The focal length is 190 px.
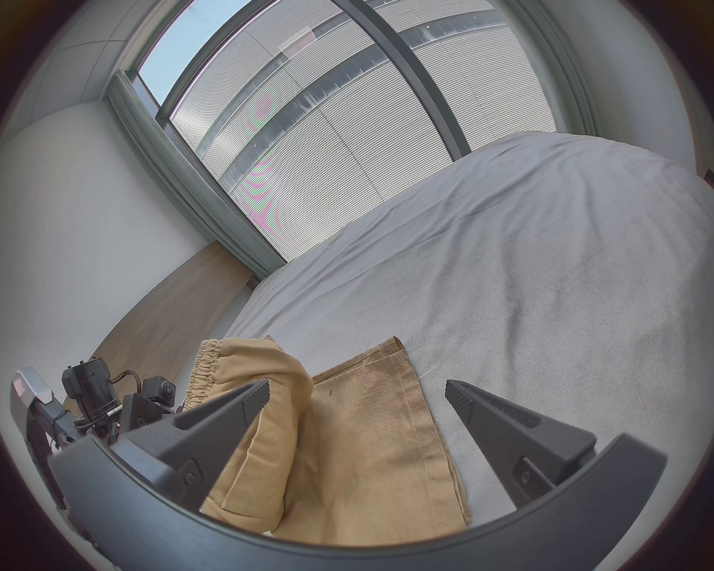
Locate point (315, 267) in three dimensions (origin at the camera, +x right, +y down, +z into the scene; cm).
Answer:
(-16.8, -7.4, 79.4)

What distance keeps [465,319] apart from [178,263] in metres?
1.497

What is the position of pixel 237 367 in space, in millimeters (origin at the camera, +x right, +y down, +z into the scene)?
(-110, 76, 154)

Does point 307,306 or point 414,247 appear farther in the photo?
point 307,306

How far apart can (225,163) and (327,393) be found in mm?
1523

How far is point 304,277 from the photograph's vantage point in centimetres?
79.3

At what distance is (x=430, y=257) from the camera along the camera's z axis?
0.379m

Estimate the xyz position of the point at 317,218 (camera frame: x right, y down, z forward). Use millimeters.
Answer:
(-261, -447, 1233)

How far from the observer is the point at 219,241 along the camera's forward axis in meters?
1.202

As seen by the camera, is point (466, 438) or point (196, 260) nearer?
point (466, 438)

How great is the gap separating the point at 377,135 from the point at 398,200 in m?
0.466

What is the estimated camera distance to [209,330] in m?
0.948

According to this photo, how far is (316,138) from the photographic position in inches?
37.39

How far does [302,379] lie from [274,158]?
1.296 meters

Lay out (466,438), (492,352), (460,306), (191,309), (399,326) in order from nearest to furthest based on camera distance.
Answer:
(466,438)
(492,352)
(460,306)
(399,326)
(191,309)

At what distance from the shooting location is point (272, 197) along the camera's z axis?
3.811 ft

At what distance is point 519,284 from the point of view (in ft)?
0.688

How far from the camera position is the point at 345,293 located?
1.572 feet

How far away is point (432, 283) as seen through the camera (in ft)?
1.056

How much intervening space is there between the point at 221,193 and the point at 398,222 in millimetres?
1277

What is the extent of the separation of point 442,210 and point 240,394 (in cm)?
58.4

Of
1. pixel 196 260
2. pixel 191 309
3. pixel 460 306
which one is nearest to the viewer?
pixel 460 306
